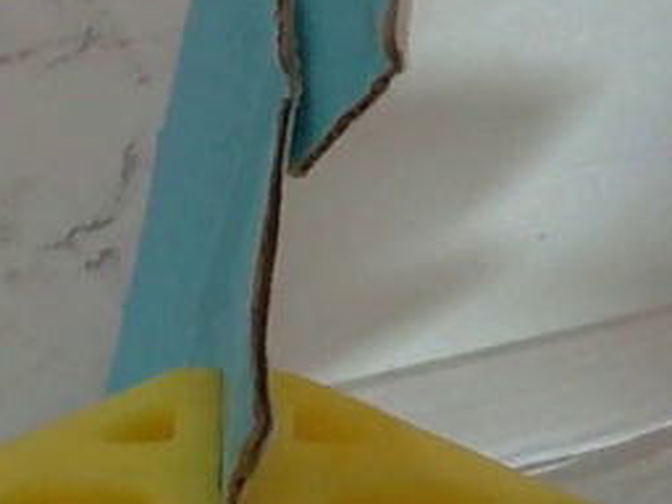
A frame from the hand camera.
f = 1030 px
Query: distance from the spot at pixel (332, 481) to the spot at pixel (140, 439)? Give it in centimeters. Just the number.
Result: 1.6
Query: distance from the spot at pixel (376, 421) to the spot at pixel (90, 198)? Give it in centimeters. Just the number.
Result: 13.6
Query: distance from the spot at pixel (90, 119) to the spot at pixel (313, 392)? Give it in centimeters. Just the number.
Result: 14.0
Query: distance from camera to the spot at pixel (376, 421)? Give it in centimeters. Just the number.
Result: 8.4
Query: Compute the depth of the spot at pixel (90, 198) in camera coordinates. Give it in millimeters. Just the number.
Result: 207
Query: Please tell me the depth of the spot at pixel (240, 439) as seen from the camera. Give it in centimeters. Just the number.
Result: 7.5
